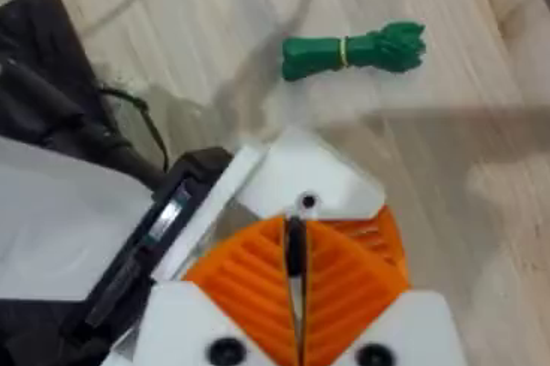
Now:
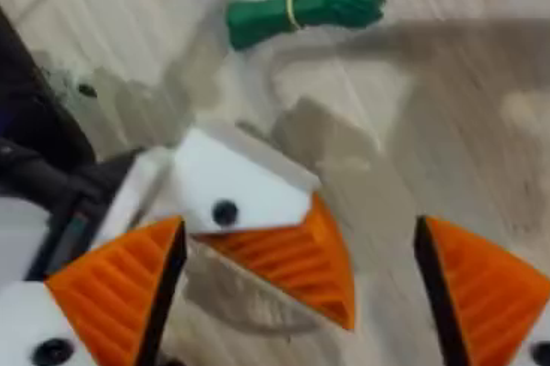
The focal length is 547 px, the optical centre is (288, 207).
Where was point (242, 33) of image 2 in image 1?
[295, 66]
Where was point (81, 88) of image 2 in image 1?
[134, 101]
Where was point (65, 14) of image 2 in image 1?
[130, 33]
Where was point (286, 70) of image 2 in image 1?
[328, 104]
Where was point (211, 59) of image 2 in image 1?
[260, 86]
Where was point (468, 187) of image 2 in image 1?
[484, 224]
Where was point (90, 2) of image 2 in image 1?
[155, 25]
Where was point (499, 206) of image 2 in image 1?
[511, 244]
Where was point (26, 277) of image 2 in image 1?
[119, 241]
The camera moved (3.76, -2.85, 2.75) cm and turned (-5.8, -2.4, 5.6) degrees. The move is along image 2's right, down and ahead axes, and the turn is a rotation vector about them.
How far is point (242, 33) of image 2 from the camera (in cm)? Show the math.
Match in image 1: (295, 66)
Lens distortion: small
Without the rotation = (295, 66) rotated by (5.8, 2.4, -5.6) degrees = (301, 4)
Parallax in x = 301 - 242 = 59 px
Pixels from centre = 301 - 288 = 13 px
Depth = (focal length * move right - pixels from centre * move ahead) / parallax = (547 * 3.76 - 13 * 2.75) / 59 = (2056.72 - 35.75) / 59 = 2020.97 / 59 = 34.3 cm
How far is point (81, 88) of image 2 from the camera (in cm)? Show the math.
Match in image 1: (134, 101)
Lens distortion: small
Without the rotation = (134, 101) rotated by (5.8, 2.4, -5.6) degrees = (143, 59)
Parallax in x = 143 - 81 = 62 px
Pixels from centre = 143 - 288 = -145 px
Depth = (focal length * move right - pixels from centre * move ahead) / parallax = (547 * 3.76 - (-145) * 2.75) / 62 = (2056.72 - (-398.75)) / 62 = 2455.47 / 62 = 39.6 cm
